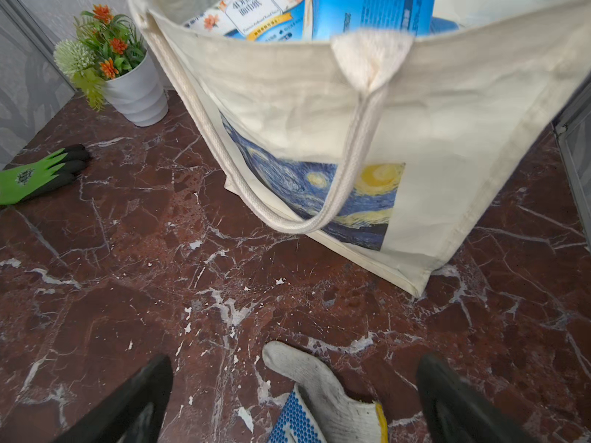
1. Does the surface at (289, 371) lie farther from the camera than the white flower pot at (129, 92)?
Nope.
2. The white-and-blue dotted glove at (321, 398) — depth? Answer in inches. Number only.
11.3
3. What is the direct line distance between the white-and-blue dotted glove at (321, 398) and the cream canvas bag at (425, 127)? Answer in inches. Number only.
11.2
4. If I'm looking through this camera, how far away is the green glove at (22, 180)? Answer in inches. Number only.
20.0
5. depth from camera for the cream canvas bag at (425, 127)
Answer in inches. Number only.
6.3
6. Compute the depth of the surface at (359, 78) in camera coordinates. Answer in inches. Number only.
4.5
